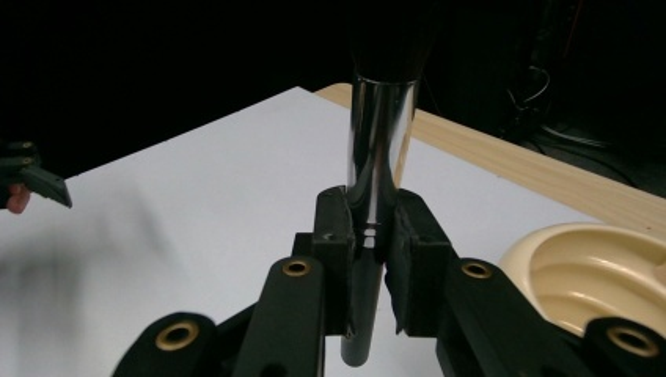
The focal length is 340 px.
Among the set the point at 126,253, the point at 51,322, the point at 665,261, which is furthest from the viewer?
the point at 126,253

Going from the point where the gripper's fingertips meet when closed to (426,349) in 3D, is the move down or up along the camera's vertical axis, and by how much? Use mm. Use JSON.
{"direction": "down", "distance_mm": 102}

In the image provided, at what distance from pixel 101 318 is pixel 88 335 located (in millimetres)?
15

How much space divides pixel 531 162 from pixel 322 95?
14.28 inches

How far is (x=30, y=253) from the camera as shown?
1.193 ft

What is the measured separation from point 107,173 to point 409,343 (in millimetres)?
452

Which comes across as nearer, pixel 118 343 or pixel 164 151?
pixel 118 343

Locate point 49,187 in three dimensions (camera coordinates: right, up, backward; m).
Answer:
(-0.224, 0.001, -0.268)

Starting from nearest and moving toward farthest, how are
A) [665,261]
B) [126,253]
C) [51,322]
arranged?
[665,261] → [51,322] → [126,253]

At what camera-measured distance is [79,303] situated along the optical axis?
0.997 ft

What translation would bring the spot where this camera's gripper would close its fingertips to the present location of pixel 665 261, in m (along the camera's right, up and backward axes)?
(0.156, -0.027, -0.055)

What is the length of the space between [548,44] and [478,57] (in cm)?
32.4

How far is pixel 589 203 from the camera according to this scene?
0.336 meters

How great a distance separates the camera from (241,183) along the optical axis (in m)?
0.412

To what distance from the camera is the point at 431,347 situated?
0.769 feet

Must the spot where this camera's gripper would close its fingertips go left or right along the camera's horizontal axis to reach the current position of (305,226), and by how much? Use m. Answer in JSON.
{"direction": "left", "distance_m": 0.035}

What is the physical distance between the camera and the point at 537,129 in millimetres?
1550

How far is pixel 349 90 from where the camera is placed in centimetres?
62.1

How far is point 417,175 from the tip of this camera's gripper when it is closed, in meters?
0.283

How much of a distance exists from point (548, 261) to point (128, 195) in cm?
44.2

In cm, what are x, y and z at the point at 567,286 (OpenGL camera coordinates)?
(13.3, -5.5, -19.1)

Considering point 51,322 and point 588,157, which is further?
point 588,157

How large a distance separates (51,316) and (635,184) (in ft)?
5.598

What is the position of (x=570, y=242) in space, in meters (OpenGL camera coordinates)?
(0.128, -0.029, -0.181)

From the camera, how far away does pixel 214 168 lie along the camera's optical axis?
1.457 feet

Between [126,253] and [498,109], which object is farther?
[498,109]

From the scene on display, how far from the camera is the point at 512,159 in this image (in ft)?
1.338
